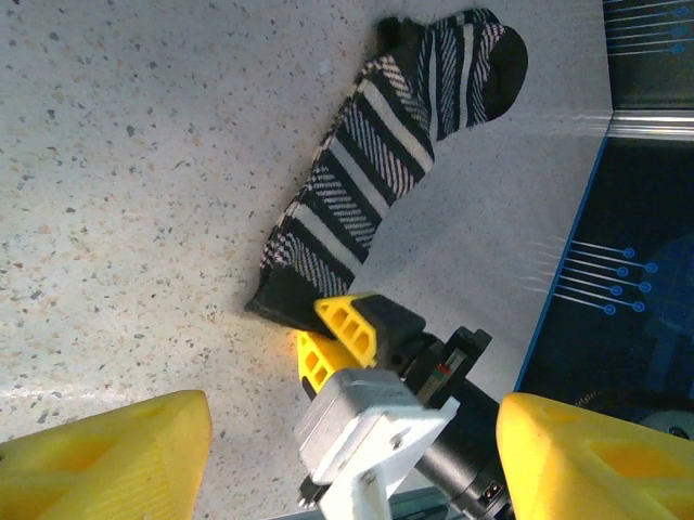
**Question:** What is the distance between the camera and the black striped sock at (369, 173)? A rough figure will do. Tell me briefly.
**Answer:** The black striped sock at (369, 173) sits about 28 centimetres away.

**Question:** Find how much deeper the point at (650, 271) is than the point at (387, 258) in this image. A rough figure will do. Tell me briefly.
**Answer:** About 39 centimetres further away.

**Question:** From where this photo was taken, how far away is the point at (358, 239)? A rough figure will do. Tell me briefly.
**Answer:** I'd say 28 centimetres.

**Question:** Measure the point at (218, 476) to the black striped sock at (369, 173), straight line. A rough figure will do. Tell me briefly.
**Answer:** Roughly 21 centimetres.

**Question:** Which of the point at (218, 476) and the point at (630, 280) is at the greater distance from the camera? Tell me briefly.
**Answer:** The point at (630, 280), it's more distant.

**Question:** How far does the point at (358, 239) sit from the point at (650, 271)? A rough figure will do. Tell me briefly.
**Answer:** approx 69 centimetres

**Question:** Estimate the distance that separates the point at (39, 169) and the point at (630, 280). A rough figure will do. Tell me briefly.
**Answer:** About 86 centimetres apart.

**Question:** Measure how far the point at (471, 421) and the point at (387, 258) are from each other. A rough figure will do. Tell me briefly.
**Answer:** Roughly 15 centimetres.

